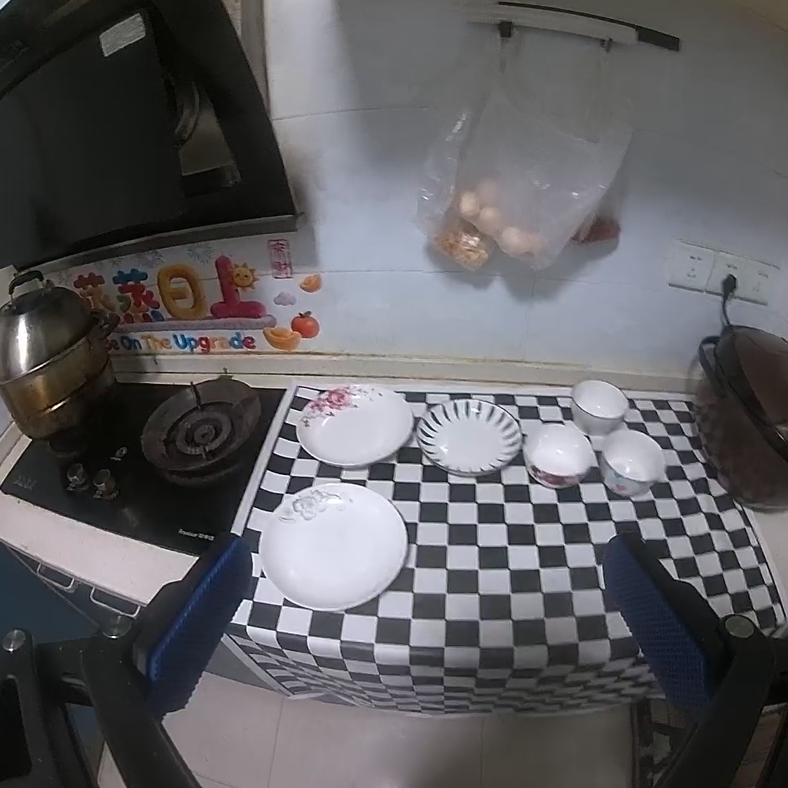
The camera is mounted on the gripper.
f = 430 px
For a 9.6cm opening, is the pink-flowered plate at (354, 424) narrow enough? Yes or no? No
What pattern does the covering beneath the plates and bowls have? The covering has a black and white checkered pattern.
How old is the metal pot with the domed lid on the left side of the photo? The age of the pot cannot be determined from the photo.
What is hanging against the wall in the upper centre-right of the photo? Translucent plastic bags are hanging there, holding rounded items that look like eggs.
